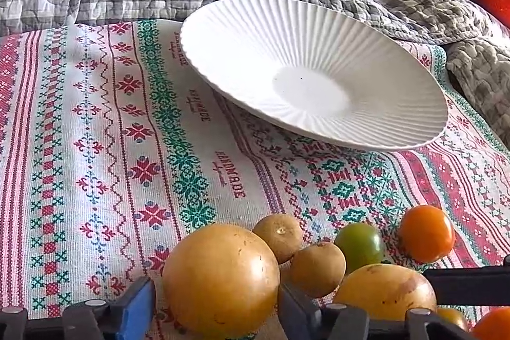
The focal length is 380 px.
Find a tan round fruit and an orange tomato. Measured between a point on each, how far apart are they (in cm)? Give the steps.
Tan round fruit: pixel (279, 231), depth ≈ 18.2 cm
Orange tomato: pixel (425, 231), depth ≈ 19.2 cm
Difference in the image plane ≈ 8.8 cm
Depth difference = 19.2 − 18.2 = 1.0 cm
Total distance = √(difference in the image plane² + depth difference²) = √(8.8² + 1.0²) = 8.9 cm
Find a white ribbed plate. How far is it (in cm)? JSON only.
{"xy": [308, 69], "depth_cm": 30.8}
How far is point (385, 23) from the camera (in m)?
0.35
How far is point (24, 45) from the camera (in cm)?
26.4
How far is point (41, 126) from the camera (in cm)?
22.2
